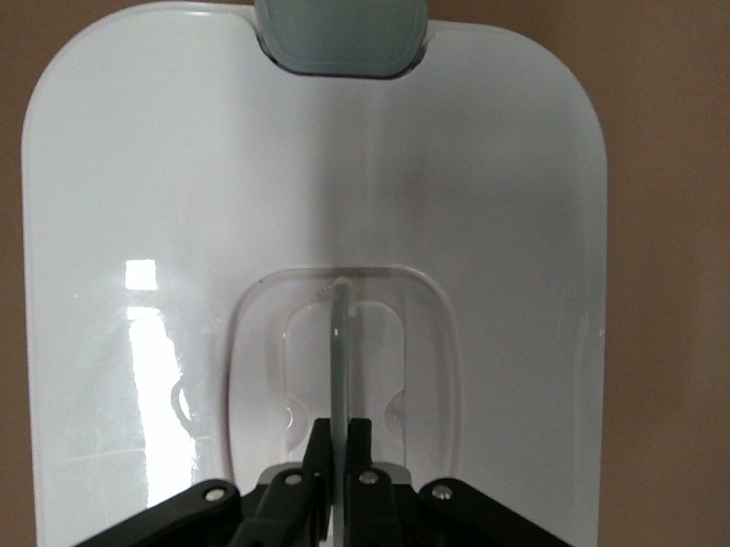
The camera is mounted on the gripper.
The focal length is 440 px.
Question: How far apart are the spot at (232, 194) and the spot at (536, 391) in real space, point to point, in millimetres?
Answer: 160 mm

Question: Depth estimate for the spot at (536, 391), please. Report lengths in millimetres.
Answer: 201 mm

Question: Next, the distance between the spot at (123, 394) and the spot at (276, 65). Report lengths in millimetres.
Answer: 153 mm

